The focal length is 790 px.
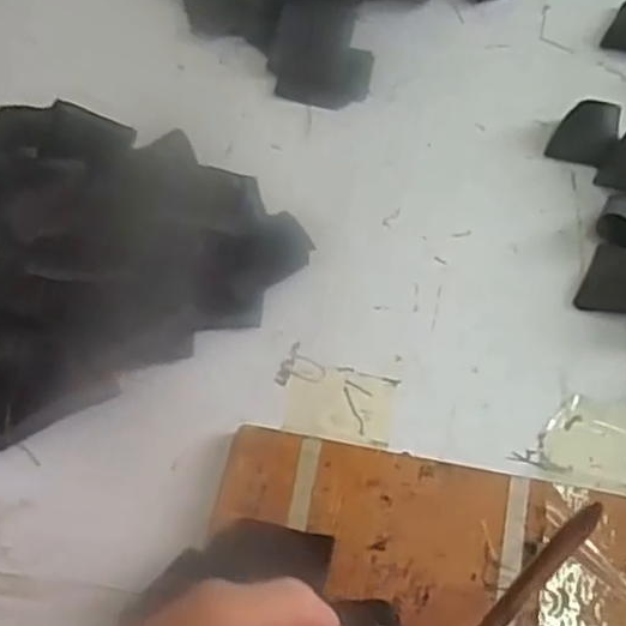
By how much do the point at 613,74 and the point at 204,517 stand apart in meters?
0.38

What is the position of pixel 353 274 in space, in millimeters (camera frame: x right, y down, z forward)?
(23, -21, 438)

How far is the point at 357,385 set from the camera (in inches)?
16.12

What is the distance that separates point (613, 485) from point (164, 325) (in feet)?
0.80

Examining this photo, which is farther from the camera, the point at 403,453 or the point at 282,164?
the point at 282,164

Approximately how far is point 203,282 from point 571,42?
29.7cm

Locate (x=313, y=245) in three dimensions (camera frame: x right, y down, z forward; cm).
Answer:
(0.1, -3.7, 44.1)

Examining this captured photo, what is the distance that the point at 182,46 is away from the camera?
526 millimetres

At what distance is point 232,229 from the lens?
44.5 cm

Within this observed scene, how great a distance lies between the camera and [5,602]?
36.8 centimetres

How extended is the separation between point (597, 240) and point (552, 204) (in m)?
0.04

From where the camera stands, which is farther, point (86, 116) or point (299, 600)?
point (86, 116)

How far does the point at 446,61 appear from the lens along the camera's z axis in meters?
0.51

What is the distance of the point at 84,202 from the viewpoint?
0.45 meters

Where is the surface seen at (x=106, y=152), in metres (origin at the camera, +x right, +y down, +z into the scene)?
(-0.119, -0.092, 0.474)

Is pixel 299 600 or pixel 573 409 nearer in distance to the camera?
pixel 299 600

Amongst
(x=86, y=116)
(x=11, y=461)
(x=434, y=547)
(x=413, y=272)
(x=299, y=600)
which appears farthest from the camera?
(x=86, y=116)

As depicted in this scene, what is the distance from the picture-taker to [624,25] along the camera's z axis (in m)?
0.52

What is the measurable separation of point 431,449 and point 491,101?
23.8 cm

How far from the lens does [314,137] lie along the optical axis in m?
0.49

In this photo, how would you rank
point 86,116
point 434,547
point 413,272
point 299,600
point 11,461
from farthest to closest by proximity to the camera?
1. point 86,116
2. point 413,272
3. point 11,461
4. point 434,547
5. point 299,600

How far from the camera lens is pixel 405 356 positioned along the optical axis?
1.360 ft

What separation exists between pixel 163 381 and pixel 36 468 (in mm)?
73
